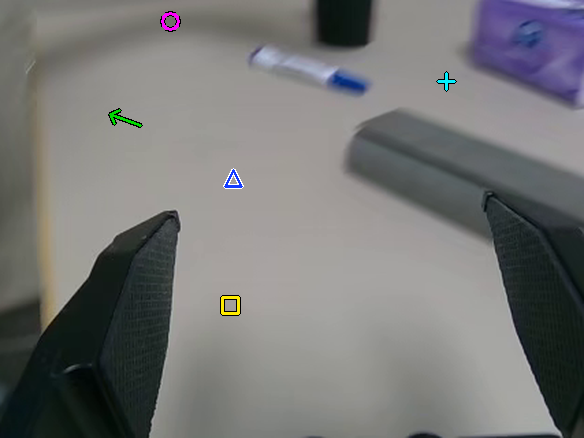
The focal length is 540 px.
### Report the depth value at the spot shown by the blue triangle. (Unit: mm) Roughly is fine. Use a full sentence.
The range from the camera to the spot shown by the blue triangle is 339 mm.

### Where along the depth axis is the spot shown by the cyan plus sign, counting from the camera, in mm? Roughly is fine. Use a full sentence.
The spot shown by the cyan plus sign sits 467 mm from the camera.

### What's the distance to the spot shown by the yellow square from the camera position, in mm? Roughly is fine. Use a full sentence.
The spot shown by the yellow square has a depth from the camera of 250 mm.

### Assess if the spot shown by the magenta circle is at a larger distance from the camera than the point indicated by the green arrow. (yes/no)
Yes.

